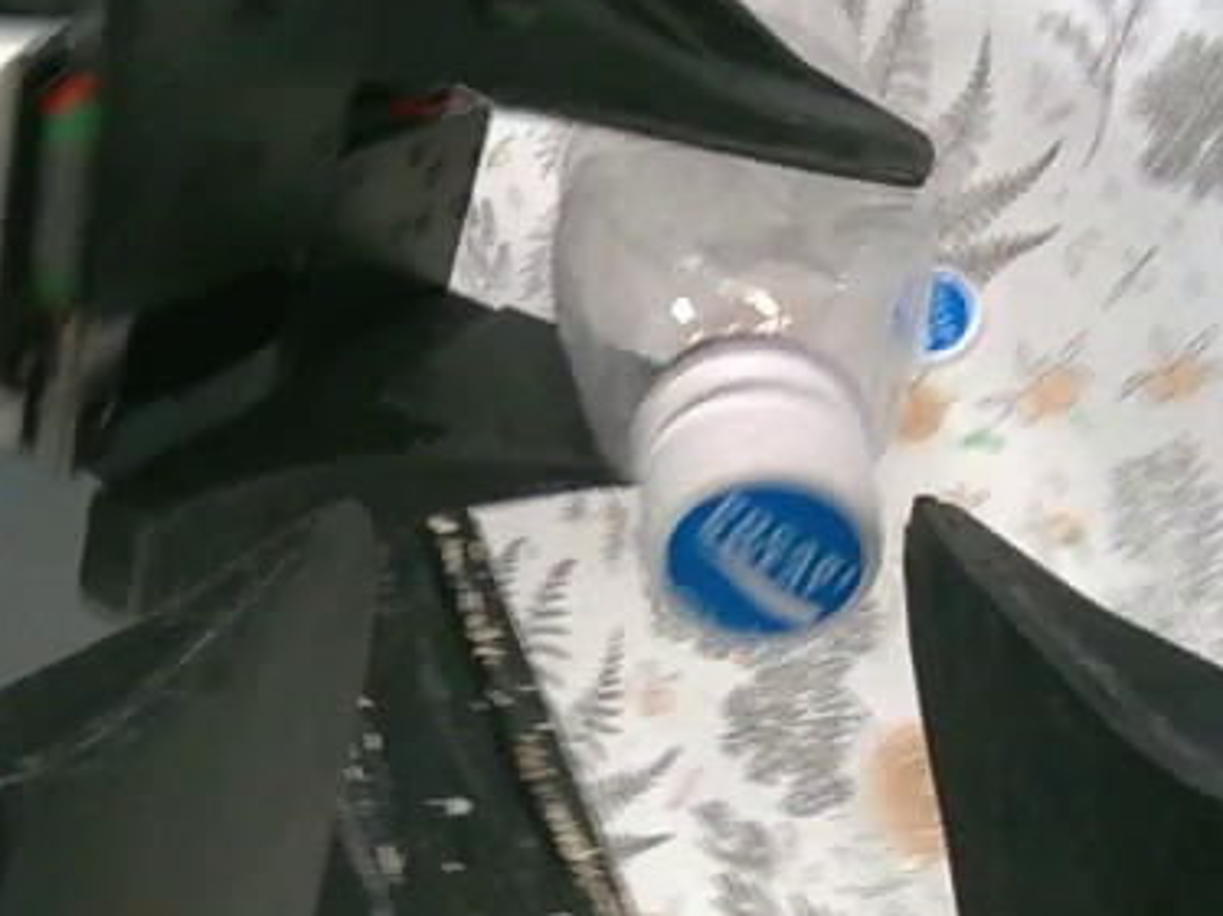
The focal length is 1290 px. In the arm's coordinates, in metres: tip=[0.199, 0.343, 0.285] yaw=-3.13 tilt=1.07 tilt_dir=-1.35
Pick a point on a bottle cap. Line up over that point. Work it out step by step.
Bottle cap: at (757, 466)
Spot straight below the gripper: (659, 531)
Offset right in the picture ≈ 0.012 m
Offset up in the picture ≈ 0.008 m
Picture right, in the arm's axes = (cos(yaw), sin(yaw)) = (cos(-3.13), sin(-3.13)) = (-1.000, -0.012)
Picture up, in the arm's axes = (-sin(yaw), cos(yaw)) = (0.012, -1.000)
Move = offset right * picture right + offset up * picture up = 0.012 * (-1.000, -0.012) + 0.008 * (0.012, -1.000) = (-0.012, -0.008) m
New position = tip + move = (0.199, 0.343) + (-0.012, -0.008) = (0.187, 0.335) m
Distance to move = sqrt((-0.012)^2 + (-0.008)^2) = 0.014 m
Already lined up (within 0.02 m)? 0.014 < 0.02, so yes
